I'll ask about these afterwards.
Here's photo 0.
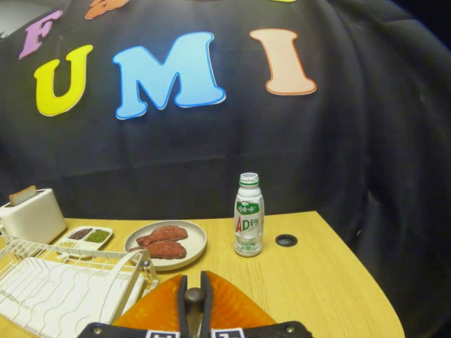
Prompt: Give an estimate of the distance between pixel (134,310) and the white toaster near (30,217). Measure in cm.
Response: about 56.7 cm

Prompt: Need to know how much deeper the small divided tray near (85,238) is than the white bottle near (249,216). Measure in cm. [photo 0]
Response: about 6.8 cm

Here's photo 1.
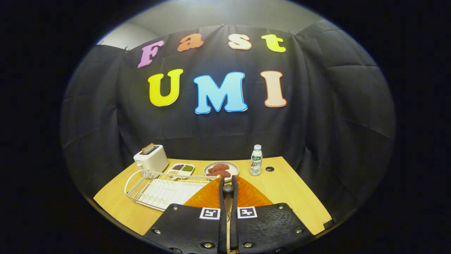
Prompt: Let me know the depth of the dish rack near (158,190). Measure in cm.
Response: about 42.3 cm

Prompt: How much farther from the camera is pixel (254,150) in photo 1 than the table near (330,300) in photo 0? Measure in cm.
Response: 30.6 cm

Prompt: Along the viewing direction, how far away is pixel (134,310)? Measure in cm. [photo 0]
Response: about 7.5 cm

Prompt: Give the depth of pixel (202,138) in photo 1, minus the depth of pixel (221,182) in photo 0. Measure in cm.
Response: 15.5 cm

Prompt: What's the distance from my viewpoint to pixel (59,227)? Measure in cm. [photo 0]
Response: about 48.5 cm

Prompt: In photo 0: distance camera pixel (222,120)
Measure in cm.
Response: about 59.3 cm

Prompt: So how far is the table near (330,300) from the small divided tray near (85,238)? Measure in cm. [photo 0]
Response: about 60.7 cm

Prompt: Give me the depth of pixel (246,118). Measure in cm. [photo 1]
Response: about 74.7 cm

